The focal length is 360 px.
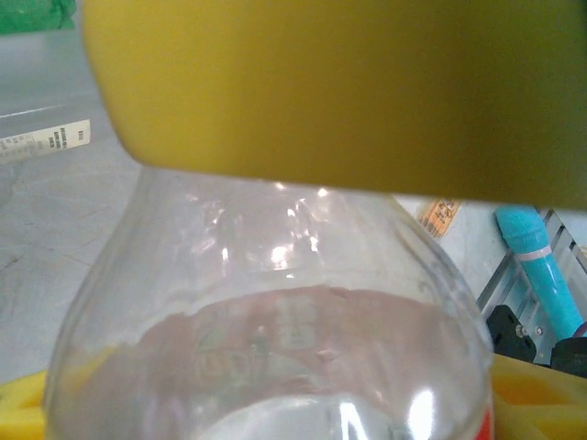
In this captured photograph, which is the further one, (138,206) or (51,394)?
(138,206)

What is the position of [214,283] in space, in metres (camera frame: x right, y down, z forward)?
(-0.038, 0.032, 0.183)

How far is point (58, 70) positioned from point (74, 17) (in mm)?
39

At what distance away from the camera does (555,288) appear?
41.5 cm

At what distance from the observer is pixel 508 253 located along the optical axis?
0.447 metres

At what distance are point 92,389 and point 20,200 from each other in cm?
20.7

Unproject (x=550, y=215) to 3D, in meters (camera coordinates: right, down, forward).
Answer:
(0.383, -0.008, 0.521)

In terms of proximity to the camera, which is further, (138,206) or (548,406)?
(138,206)

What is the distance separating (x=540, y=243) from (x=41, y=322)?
0.485m

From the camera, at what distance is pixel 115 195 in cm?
25.0

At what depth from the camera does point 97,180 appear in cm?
24.8

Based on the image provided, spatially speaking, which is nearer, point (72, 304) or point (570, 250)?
point (72, 304)

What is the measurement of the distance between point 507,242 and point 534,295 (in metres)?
0.079

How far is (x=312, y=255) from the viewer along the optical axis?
0.207 metres

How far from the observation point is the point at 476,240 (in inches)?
16.61

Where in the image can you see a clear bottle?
[275, 276]

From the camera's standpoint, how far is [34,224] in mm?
224

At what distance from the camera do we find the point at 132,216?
249mm
